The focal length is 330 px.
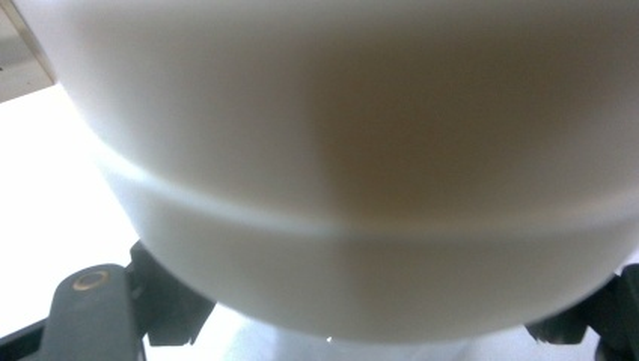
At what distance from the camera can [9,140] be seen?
19.8cm

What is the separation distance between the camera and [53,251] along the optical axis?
141mm

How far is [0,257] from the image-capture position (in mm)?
140

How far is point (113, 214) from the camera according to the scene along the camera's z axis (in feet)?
0.51

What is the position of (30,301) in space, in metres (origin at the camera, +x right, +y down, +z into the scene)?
(-0.098, 0.041, 0.110)

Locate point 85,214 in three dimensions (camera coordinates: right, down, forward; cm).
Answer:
(-11.3, 1.6, 15.6)

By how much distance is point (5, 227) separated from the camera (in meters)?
0.15

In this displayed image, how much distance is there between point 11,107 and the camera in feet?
0.88

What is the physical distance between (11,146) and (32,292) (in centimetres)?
12.4

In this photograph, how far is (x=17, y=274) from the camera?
0.439ft

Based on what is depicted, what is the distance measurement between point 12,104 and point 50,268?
222 millimetres

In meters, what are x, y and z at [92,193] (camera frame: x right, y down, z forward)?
(-0.116, 0.006, 0.166)

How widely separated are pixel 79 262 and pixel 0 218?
0.06 metres

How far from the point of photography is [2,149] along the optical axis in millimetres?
192

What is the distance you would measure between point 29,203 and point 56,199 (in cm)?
1.2

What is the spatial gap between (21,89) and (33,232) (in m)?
1.26

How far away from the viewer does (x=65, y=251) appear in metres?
0.14

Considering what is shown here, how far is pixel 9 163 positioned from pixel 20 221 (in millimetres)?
54
